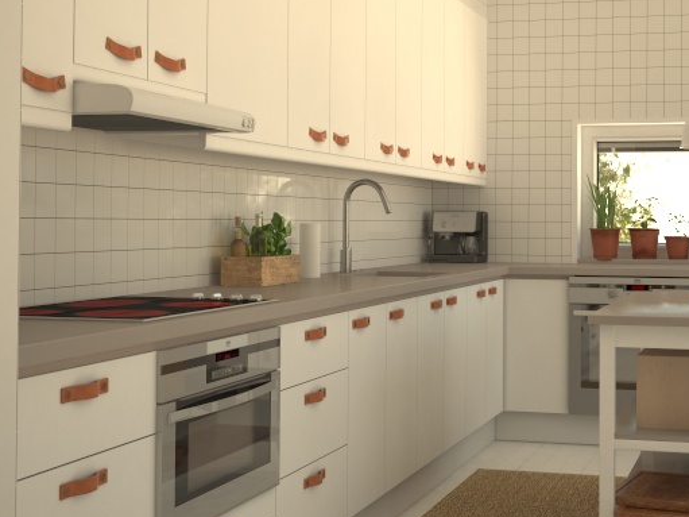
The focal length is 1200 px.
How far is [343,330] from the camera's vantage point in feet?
13.0

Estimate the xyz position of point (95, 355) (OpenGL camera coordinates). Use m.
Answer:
(-0.52, -0.20, -2.58)

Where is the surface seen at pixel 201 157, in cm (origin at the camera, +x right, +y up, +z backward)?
(-49, 35, -422)

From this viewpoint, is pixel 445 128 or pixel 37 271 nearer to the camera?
pixel 37 271

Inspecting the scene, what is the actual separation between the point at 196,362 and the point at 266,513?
66 cm

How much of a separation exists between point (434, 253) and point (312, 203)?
5.86ft

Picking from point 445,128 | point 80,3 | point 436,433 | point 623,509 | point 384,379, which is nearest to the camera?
point 80,3

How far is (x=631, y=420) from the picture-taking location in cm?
409

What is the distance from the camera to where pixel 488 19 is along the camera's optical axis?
682cm

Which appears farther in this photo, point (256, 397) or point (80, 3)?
point (256, 397)

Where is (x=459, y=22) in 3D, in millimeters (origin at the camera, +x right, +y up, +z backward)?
(600, 1239, -6208)

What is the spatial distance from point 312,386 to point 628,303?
134cm

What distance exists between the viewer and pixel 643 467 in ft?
15.1

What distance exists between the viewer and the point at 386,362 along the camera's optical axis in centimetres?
441

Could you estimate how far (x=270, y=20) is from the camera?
3925mm

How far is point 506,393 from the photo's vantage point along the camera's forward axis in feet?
20.6

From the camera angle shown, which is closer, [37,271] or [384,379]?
[37,271]

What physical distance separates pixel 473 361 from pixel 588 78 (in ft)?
6.36

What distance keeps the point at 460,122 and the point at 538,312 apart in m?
1.08

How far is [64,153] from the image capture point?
344cm

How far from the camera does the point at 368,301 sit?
4.24 m

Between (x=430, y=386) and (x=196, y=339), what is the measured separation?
211 centimetres

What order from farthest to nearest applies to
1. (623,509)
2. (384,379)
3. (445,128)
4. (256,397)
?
(445,128)
(384,379)
(623,509)
(256,397)
